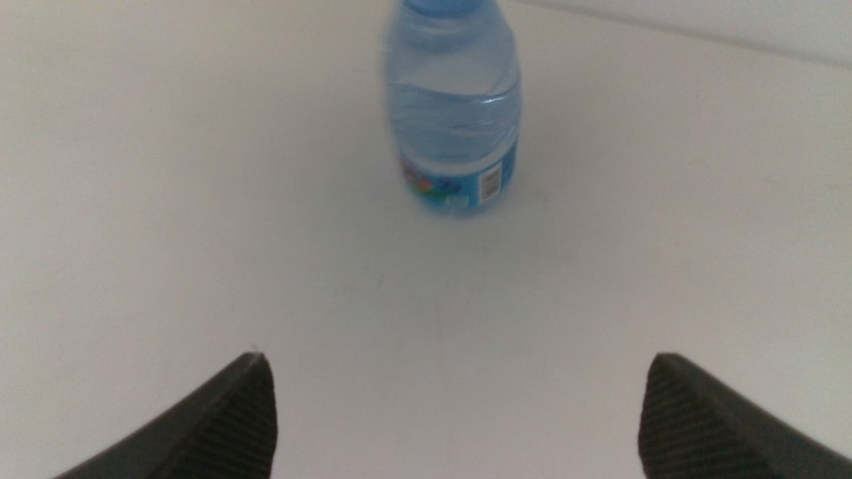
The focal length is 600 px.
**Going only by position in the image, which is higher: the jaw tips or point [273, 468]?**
the jaw tips

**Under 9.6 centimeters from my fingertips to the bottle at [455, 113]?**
no

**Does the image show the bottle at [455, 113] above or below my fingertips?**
above

